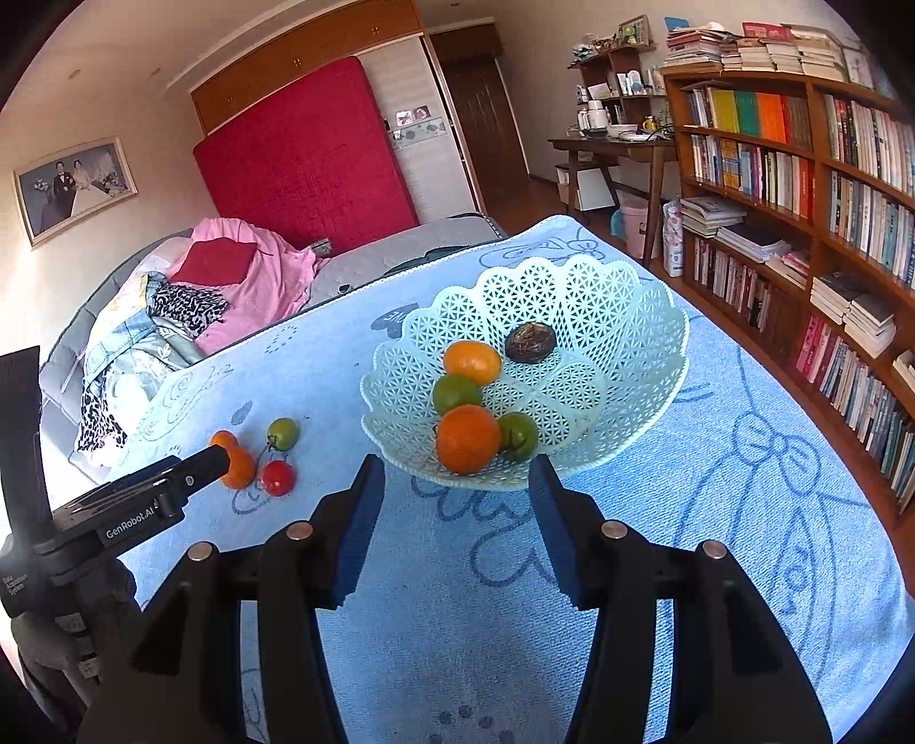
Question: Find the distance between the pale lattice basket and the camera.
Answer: Roughly 9.0 inches.

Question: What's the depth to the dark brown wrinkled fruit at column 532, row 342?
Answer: 10.2 inches from the camera.

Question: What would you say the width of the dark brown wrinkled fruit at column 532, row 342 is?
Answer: That'd be about 1.5 inches.

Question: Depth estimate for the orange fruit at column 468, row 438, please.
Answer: The orange fruit at column 468, row 438 sits about 6.9 inches away.

